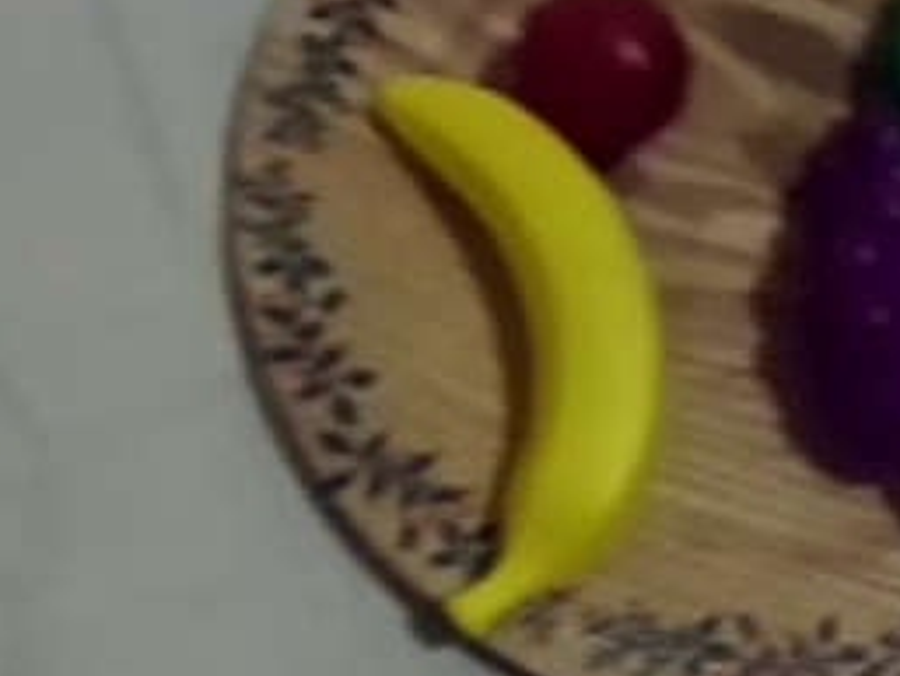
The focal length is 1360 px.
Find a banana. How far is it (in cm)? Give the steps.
Position in the image: (520, 176)
Edge pixels: (502, 99), (568, 578)
Size in the image = √((568 - 502)² + (578 - 99)²) = 484 px
Physical size ≈ 13.3 cm
Distance from the camera = focal length · physical size / size in the image = 1360 · 13.3 / 484 = 37.4 cm
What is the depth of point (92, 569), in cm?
34.9
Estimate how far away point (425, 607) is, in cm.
36.5
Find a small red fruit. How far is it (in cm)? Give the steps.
Position in the image: (600, 47)
Edge pixels: (542, 122), (661, 3)
Size in the image = √((661 - 542)² + (122 - 3)²) = 168 px
Physical size ≈ 4.8 cm
Distance from the camera = focal length · physical size / size in the image = 1360 · 4.8 / 168 = 38.9 cm
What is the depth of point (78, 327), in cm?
36.2
